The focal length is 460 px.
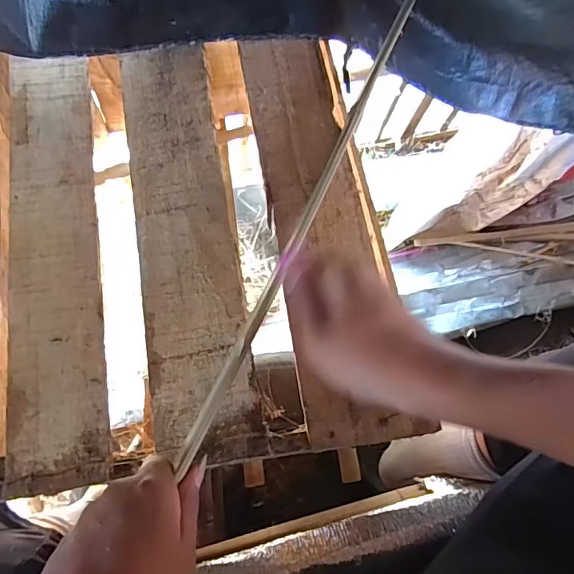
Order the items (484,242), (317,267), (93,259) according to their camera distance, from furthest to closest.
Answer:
(484,242) → (93,259) → (317,267)

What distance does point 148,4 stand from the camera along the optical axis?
46.7cm

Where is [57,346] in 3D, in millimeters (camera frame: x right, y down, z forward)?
(-187, 49, 362)

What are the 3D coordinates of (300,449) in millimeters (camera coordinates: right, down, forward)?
(10, 126, 348)

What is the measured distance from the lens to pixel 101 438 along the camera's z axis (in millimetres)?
336

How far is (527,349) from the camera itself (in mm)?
1076

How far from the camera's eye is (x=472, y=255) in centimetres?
114.4

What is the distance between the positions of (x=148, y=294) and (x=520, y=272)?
92.9 centimetres

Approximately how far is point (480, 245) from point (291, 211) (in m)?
0.88

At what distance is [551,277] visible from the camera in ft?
3.47

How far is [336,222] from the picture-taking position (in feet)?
1.35

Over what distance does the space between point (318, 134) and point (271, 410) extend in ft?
0.86

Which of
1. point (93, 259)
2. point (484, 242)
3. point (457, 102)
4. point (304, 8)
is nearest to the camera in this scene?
point (93, 259)

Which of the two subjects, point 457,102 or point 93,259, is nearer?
point 93,259

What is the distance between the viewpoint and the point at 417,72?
2.024 feet

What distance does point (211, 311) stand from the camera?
1.267 feet

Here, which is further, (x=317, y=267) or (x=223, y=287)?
(x=223, y=287)

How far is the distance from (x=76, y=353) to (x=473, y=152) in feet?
2.85

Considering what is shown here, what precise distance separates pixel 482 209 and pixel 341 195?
0.76 metres

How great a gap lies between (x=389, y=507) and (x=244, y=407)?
26.7 cm

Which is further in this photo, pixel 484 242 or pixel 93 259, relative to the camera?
pixel 484 242

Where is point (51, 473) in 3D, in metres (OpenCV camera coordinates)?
(-0.174, 0.138, 0.324)

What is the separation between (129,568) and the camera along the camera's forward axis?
23.6 centimetres
